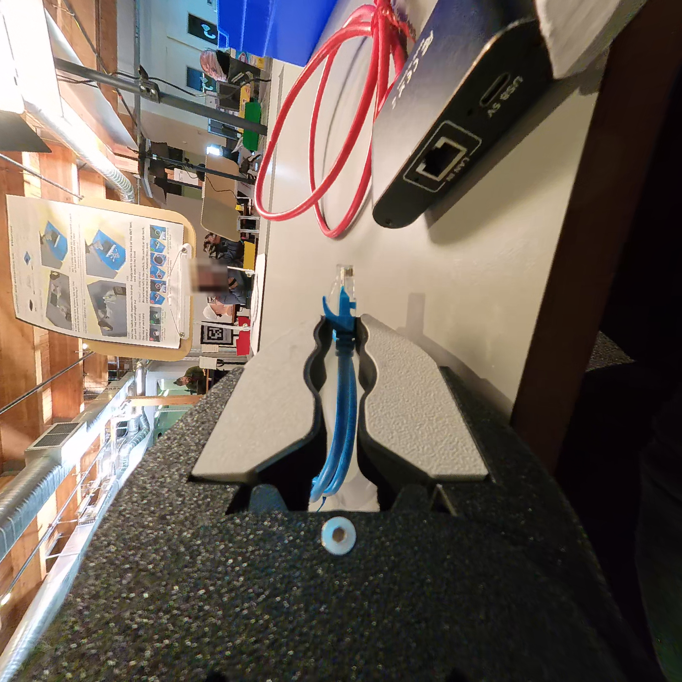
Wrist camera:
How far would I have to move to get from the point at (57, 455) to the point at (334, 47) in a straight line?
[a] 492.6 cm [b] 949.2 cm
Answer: a
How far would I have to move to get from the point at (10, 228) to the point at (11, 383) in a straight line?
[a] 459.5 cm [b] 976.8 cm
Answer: a
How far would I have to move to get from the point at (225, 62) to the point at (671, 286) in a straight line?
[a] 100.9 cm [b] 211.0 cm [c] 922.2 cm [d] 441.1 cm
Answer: d
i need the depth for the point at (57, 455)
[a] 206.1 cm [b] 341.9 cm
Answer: b
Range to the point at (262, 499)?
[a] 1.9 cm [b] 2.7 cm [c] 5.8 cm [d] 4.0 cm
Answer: c
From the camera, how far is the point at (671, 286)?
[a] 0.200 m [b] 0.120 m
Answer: b
